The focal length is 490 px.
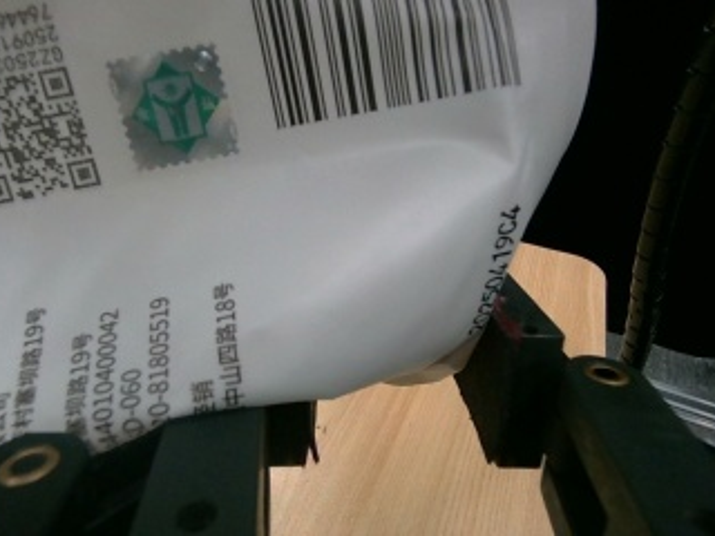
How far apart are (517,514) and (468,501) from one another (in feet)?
0.066

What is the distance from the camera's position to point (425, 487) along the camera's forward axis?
210 mm

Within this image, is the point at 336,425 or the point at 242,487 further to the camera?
the point at 336,425

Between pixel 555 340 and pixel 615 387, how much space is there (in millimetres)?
10

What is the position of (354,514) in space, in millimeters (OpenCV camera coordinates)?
(-2, 101, 197)

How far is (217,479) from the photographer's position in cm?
5.3

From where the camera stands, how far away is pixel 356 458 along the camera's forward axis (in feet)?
0.719

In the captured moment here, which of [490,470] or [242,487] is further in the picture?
[490,470]

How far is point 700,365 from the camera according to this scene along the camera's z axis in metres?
1.181

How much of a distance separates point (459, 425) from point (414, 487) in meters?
0.043

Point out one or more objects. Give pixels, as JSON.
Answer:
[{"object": "bag", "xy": [233, 211]}]

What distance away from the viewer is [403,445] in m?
0.227

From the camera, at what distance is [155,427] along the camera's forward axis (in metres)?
0.062

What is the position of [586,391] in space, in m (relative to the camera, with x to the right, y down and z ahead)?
(0.032, 0.017, 0.069)

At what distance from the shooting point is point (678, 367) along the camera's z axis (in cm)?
116.7

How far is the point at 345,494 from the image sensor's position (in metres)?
0.204

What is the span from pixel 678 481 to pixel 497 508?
17.2 cm

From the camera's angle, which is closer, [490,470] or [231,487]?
[231,487]
